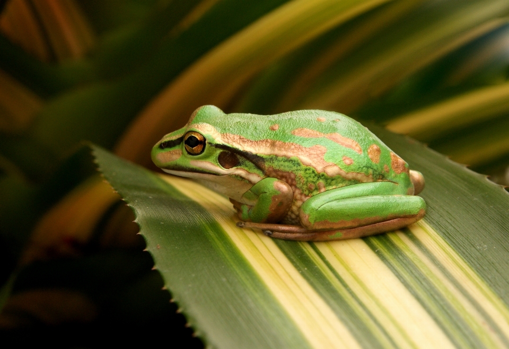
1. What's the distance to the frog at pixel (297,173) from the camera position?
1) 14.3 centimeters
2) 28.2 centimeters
1
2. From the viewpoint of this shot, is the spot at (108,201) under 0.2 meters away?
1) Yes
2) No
1
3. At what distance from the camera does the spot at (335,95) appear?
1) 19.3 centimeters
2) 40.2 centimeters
1
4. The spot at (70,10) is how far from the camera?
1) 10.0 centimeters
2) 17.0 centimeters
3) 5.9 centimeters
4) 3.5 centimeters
2
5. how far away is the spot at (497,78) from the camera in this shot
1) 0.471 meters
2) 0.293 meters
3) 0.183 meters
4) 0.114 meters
3
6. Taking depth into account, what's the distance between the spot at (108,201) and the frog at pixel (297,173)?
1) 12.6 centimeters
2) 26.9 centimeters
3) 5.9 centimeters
3
